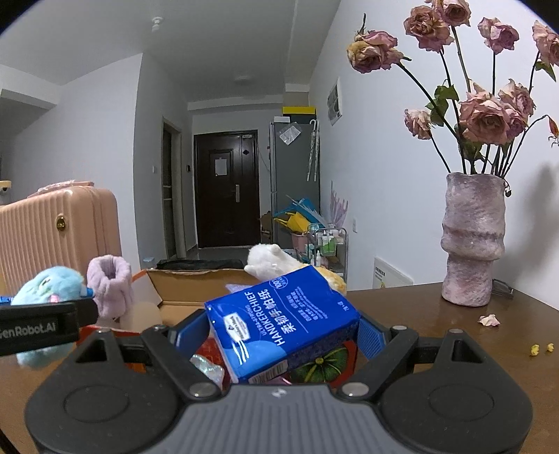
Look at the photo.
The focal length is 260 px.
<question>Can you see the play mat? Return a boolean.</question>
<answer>false</answer>
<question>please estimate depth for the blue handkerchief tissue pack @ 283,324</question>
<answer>0.4 ft</answer>
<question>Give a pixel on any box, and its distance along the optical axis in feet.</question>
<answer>196,293, 1.5 ft</answer>
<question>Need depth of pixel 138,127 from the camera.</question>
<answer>7.5 ft</answer>
